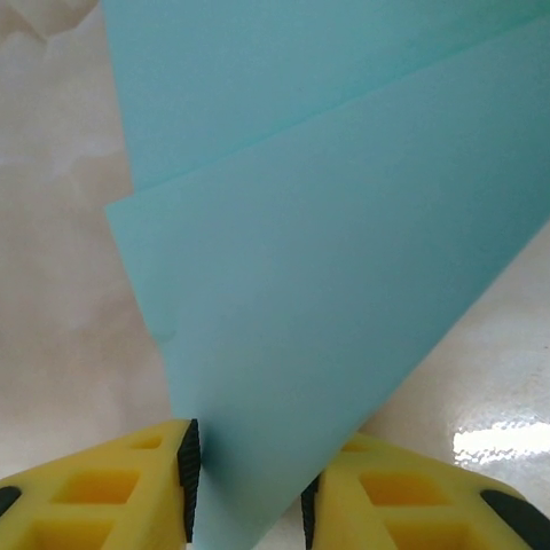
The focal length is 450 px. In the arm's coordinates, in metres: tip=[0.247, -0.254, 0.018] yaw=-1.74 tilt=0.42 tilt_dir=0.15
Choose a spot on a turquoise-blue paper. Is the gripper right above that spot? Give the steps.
Turquoise-blue paper: pixel (303, 257)
Spot straight below the gripper: (249, 443)
Offset right in the picture ≈ 0.011 m
Offset up in the picture ≈ 0.038 m
Picture right, in the arm's axes = (cos(yaw), sin(yaw)) = (cos(-1.74), sin(-1.74)) = (-0.168, -0.986)
Picture up, in the arm's axes = (-sin(yaw), cos(yaw)) = (0.986, -0.168)
Move = offset right × picture right + offset up × picture up = 0.011 × (-0.168, -0.986) + 0.038 × (0.986, -0.168) = (0.036, -0.017) m
Target = tip + move = (0.247, -0.254) + (0.036, -0.017) = (0.283, -0.271) m
Distance to move = √(0.036² + (-0.017)²) = 0.040 m
Lined up (within 0.02 m)? 0.040 ≥ 0.02, so no
